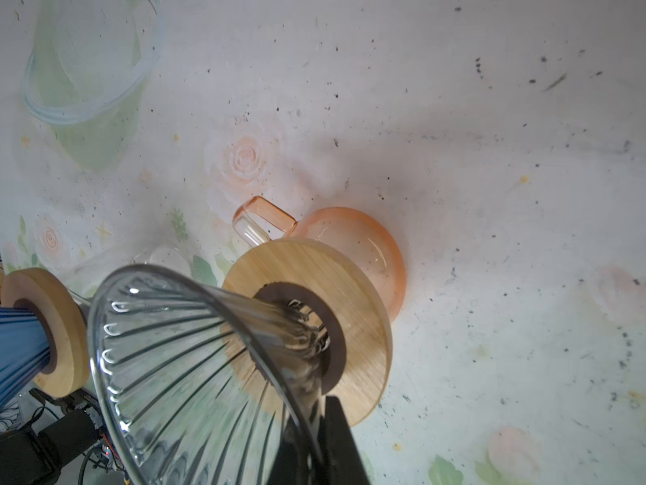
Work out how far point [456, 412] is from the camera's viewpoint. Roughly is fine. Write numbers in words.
twenty-one centimetres
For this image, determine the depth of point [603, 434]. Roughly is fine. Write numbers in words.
eighteen centimetres
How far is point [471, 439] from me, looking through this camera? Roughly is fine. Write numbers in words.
twenty-one centimetres
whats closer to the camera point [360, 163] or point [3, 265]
point [360, 163]
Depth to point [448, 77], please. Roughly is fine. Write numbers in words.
eighteen centimetres
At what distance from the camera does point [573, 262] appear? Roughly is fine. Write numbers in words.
seventeen centimetres
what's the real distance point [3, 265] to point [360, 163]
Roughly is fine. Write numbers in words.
sixty-eight centimetres
